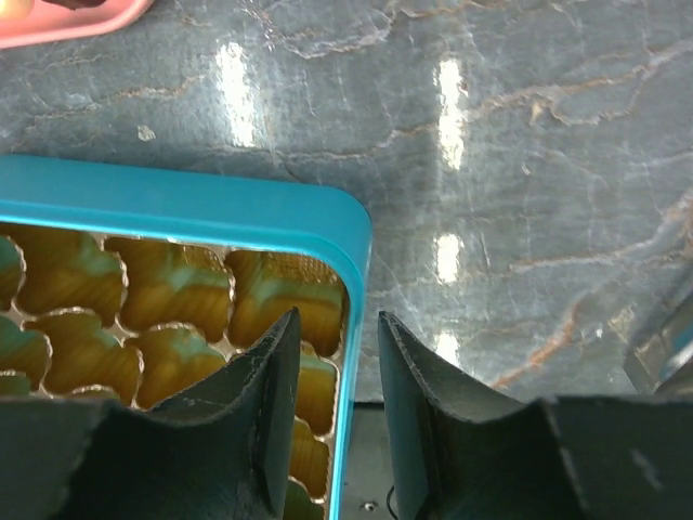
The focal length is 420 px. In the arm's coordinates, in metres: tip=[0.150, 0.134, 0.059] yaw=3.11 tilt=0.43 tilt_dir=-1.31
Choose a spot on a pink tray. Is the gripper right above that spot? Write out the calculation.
Pink tray: pixel (51, 22)
Spot straight below the gripper: (339, 320)
Gap right in the picture: about -0.113 m
Gap up in the picture: about 0.095 m
Picture right, in the arm's axes = (cos(yaw), sin(yaw)) = (cos(3.11), sin(3.11)) = (-1.000, 0.032)
Picture up, in the arm's axes = (-sin(yaw), cos(yaw)) = (-0.032, -1.000)
Move = gap right * picture right + gap up * picture up = -0.113 * (-1.000, 0.032) + 0.095 * (-0.032, -1.000) = (0.110, -0.099) m
Goal = tip + move = (0.150, 0.134) + (0.110, -0.099) = (0.260, 0.035) m
Length of the move = sqrt(0.110^2 + (-0.099)^2) = 0.148 m
Lined up (within 0.02 m)? 0.148 >= 0.02, so no
